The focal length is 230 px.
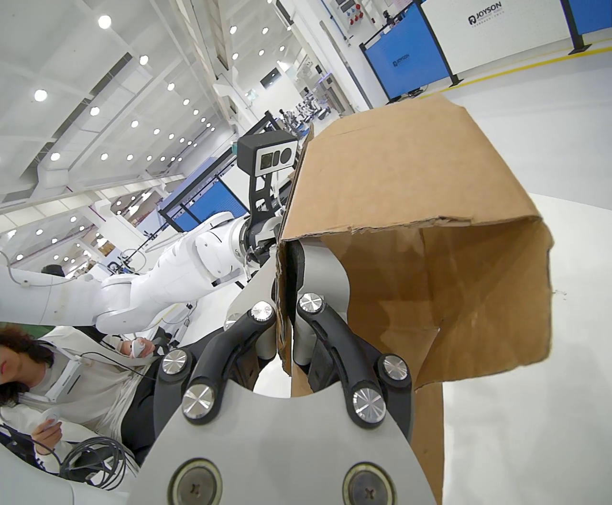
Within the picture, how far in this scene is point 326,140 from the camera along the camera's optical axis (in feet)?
0.43

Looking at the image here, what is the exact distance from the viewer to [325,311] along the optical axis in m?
0.08

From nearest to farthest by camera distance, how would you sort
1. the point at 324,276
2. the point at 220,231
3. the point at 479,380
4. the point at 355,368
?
the point at 355,368, the point at 324,276, the point at 479,380, the point at 220,231

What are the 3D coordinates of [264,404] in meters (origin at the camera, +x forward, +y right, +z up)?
(0.058, -0.008, -0.041)

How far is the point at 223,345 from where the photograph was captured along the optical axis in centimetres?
7.3

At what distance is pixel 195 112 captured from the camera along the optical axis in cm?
558.3

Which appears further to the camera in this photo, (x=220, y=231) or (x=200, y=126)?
(x=200, y=126)

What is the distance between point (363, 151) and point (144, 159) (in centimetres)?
703.0

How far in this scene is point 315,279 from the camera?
9.4cm

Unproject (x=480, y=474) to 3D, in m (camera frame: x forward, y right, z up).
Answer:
(0.166, 0.159, -0.194)

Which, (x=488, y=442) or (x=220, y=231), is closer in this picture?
(x=488, y=442)

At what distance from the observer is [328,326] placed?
0.253 ft

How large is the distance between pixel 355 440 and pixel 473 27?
3.57 metres

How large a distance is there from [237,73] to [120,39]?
250.5 cm

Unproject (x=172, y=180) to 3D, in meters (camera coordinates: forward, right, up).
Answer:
(6.071, -3.228, 1.705)

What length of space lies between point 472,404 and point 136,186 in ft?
23.18

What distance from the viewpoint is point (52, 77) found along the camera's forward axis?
290.3 centimetres

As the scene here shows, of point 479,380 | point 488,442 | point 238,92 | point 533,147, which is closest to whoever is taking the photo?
point 488,442

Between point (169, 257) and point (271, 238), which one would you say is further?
point (169, 257)

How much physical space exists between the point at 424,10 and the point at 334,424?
374.8cm

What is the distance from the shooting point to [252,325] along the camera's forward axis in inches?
3.15

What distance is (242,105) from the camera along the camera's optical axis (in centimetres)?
537.6

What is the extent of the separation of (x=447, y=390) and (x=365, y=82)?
4.22 metres
